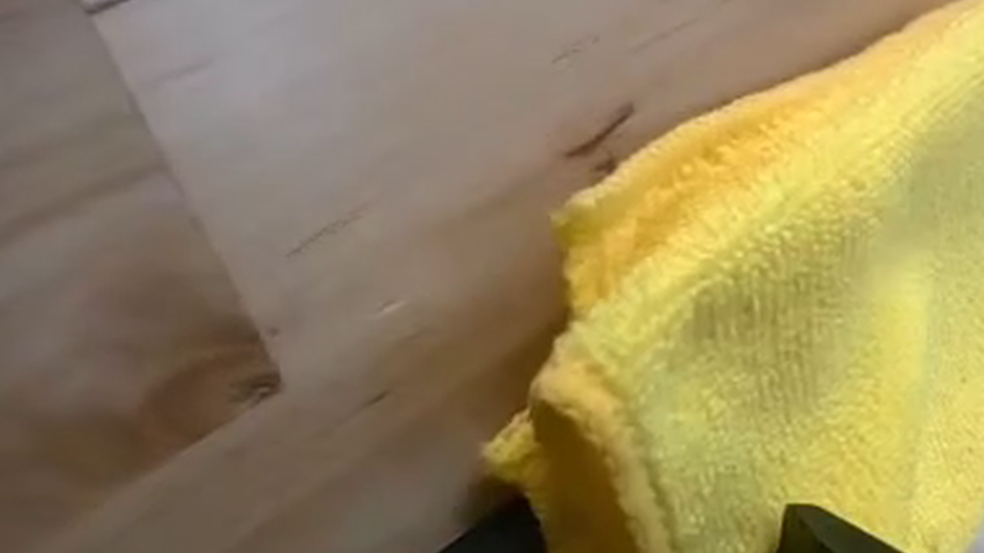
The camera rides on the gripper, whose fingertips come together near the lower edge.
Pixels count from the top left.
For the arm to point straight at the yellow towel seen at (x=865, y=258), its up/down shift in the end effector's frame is 3.3cm up.
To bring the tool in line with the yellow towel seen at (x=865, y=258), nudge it right.
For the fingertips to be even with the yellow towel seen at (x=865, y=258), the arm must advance 2.4cm.
